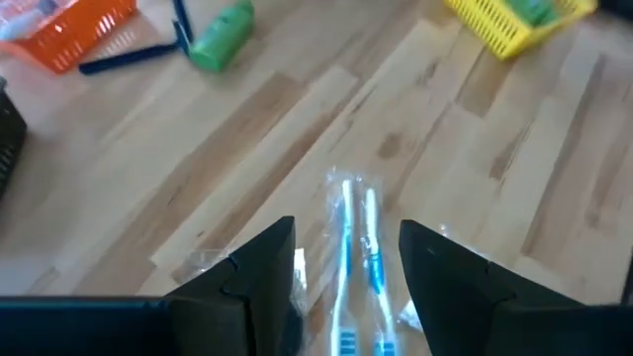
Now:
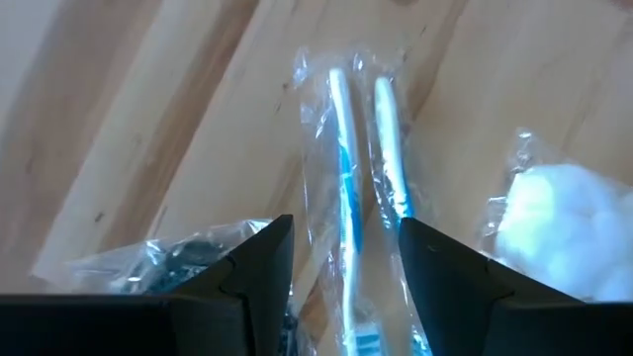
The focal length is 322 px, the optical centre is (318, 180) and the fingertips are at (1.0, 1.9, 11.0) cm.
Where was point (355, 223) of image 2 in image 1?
[348, 258]
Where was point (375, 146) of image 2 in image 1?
[364, 223]
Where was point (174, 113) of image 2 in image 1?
[256, 189]
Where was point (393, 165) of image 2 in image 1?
[372, 233]
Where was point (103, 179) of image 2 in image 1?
[209, 213]
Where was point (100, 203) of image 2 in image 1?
[203, 226]
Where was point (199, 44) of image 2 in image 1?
[277, 159]
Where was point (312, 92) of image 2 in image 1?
[333, 189]
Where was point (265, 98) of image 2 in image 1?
[308, 189]
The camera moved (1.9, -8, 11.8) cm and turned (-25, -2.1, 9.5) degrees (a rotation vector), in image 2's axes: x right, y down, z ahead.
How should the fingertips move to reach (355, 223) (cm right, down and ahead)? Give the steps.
Same point in image 1: (348, 258)
Lens distortion: small
With the camera's turn undone = (348, 258) rotated by (25, 2.1, -9.5) degrees = (361, 109)
Shift in y = 109 − 223 = -114 px
Pixels from centre = 109 − 180 = -71 px
Depth = (focal length × move down − pixels from centre × move ahead) ÷ shift = (322 × (-8) − (-71) × 11.8) ÷ (-114) = (-2576 − (-837.8)) ÷ (-114) = -1738.2 ÷ (-114) = 15.2 cm
Right of the camera = (x − centre x) × depth ÷ focal length = (355 − 318) × 15.2 ÷ 322 = 1.7 cm
Down from the camera = (y − centre y) × depth ÷ focal length = (223 − 180) × 15.2 ÷ 322 = 2.0 cm
From the fingertips = (right, down, depth) − fingertips = (1.7, 2.0, 15.2) − (1.0, 1.9, 11.0) = (0.7, 0.1, 4.2) cm
Would the fingertips close on that exact spot? no
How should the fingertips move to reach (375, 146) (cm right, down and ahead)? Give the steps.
Same point in image 1: (364, 223)
Lens distortion: small
With the camera's turn undone = (364, 223) rotated by (25, 2.1, -9.5) degrees = (373, 70)
Shift in y = 70 − 146 = -76 px
Pixels from centre = 70 − 180 = -110 px
Depth = (focal length × move down − pixels from centre × move ahead) ÷ shift = (322 × (-8) − (-110) × 11.8) ÷ (-76) = (-2576 − (-1298)) ÷ (-76) = -1278 ÷ (-76) = 16.8 cm
Right of the camera = (x − centre x) × depth ÷ focal length = (375 − 318) × 16.8 ÷ 322 = 3.0 cm
Down from the camera = (y − centre y) × depth ÷ focal length = (146 − 180) × 16.8 ÷ 322 = -1.8 cm
From the fingertips = (right, down, depth) − fingertips = (3.0, -1.8, 16.8) − (1.0, 1.9, 11.0) = (2.0, -3.7, 5.8) cm
Would the fingertips close on that exact spot? no
